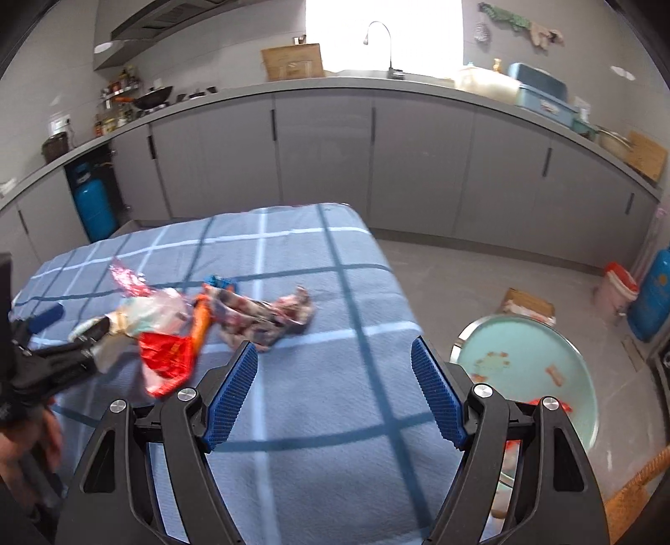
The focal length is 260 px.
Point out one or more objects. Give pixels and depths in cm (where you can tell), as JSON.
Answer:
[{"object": "pale green round bin", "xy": [532, 377]}, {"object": "table", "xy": [360, 294], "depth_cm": 29.6}]

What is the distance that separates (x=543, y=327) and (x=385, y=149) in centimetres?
93.4

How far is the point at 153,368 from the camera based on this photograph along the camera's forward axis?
185mm

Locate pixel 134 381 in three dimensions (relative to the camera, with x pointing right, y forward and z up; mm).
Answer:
(-207, 196, -112)

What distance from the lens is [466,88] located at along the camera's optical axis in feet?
2.578

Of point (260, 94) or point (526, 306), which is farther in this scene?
point (260, 94)

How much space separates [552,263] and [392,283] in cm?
142.6

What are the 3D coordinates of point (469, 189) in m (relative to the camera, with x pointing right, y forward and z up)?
(0.612, 0.992, 0.379)

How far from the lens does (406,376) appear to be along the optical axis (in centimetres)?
21.2

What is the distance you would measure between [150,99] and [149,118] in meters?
0.309

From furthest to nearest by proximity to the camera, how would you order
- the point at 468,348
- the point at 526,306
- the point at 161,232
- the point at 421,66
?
the point at 421,66
the point at 526,306
the point at 161,232
the point at 468,348

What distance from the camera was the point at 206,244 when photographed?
381 mm

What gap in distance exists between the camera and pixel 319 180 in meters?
1.119

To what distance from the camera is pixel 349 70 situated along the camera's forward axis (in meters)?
1.164

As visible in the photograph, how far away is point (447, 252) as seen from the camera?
1.215 m

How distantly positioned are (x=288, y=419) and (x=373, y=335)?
4.56 inches

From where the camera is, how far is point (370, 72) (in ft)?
3.729

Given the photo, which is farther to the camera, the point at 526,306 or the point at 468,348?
the point at 526,306
